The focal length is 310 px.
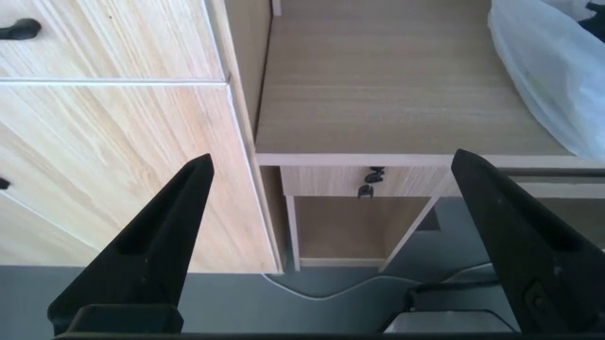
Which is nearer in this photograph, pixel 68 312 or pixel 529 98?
pixel 68 312

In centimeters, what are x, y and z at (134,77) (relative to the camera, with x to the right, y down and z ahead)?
(-17.5, -10.4, 32.4)

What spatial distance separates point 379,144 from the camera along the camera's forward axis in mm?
426

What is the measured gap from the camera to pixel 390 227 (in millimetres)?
894

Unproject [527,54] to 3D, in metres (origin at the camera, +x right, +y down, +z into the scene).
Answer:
(0.317, -0.175, 0.437)

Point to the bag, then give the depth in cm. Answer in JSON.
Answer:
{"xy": [558, 65], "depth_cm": 39.4}

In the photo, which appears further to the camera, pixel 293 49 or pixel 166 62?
pixel 293 49

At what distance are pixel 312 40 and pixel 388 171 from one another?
27.2 centimetres

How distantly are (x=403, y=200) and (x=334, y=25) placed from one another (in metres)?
0.439

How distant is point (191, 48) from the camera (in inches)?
11.57

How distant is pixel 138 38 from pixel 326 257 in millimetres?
797

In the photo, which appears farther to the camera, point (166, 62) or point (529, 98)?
point (529, 98)

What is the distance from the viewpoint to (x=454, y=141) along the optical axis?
431mm

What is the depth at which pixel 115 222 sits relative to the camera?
2.131ft

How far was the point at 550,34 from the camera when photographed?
399mm

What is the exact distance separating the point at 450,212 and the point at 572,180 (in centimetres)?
67.1

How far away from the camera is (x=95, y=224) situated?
26.14 inches

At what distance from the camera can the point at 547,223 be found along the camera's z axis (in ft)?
0.291
